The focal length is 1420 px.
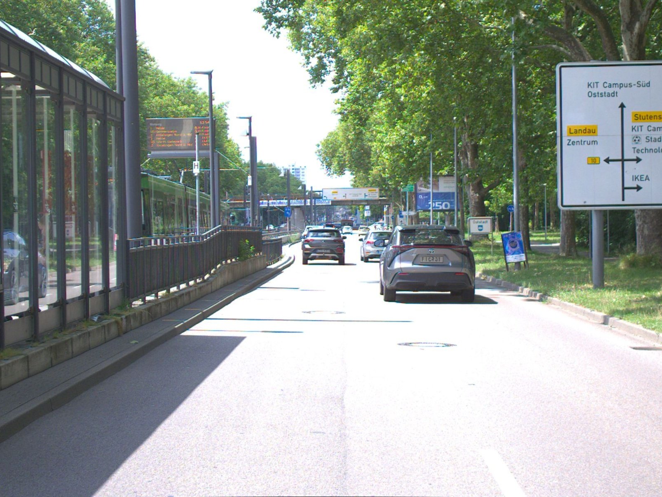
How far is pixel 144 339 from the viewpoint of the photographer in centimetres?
1723

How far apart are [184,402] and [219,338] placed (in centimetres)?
680

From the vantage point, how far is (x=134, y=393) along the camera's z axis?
12580mm

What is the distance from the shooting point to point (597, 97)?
31.2 meters

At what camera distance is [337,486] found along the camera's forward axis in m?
8.35

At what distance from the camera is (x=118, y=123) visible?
1803 centimetres

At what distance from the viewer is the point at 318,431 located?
10.5 metres

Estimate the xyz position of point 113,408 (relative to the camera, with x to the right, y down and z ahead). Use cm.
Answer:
(-178, 130, 1156)

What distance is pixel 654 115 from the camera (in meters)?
31.1

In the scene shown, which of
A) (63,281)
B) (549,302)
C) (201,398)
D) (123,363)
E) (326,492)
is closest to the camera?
(326,492)

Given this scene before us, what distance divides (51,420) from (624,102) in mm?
22567

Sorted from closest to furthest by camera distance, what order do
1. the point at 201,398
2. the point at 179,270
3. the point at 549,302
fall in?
the point at 201,398
the point at 179,270
the point at 549,302

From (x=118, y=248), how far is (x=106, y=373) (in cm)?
475

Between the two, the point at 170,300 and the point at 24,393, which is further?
the point at 170,300

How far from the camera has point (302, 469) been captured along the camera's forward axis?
29.1 feet

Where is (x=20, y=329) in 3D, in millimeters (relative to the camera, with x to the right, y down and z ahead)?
(-2793, 718, 12736)

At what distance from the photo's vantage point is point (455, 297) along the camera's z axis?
101ft

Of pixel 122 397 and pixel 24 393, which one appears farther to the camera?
pixel 122 397

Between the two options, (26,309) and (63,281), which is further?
(63,281)

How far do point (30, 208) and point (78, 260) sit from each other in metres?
2.08

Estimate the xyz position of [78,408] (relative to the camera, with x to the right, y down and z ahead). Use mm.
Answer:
(-2073, 1302, 11606)

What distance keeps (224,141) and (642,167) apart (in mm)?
9811

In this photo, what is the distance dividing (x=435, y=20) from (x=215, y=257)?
54.9 ft
